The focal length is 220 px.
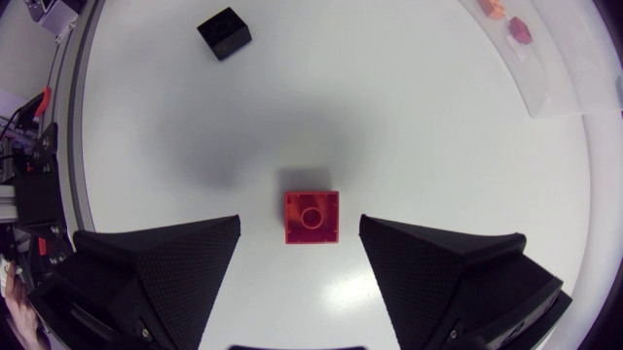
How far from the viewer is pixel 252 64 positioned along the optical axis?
0.513 ft

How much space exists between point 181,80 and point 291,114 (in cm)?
10.0

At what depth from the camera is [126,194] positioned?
14.9 centimetres

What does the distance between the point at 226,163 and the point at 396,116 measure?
0.130 m

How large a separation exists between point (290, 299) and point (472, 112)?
0.730 ft

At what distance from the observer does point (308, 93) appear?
0.155m

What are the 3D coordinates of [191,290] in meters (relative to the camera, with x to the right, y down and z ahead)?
(-0.039, 0.045, 0.062)

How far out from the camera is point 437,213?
5.85 inches

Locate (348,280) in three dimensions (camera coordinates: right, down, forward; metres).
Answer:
(0.034, 0.086, 0.145)

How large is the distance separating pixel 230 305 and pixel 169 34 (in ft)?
0.820

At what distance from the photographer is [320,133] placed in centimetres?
15.3

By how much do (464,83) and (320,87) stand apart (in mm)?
140

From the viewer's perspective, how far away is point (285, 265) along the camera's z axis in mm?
146

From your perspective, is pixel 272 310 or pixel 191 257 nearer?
pixel 191 257

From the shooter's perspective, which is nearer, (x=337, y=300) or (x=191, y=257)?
(x=191, y=257)

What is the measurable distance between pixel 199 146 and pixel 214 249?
9.5 centimetres

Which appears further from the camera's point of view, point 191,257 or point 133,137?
point 133,137

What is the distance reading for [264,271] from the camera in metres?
0.145

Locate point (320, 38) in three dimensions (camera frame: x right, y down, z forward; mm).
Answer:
(15, -101, 158)

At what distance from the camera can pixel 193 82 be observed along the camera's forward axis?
156 millimetres

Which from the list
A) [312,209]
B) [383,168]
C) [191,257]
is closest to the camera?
[191,257]

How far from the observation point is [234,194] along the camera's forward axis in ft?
0.490

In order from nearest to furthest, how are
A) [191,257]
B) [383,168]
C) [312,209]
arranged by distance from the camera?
1. [191,257]
2. [312,209]
3. [383,168]
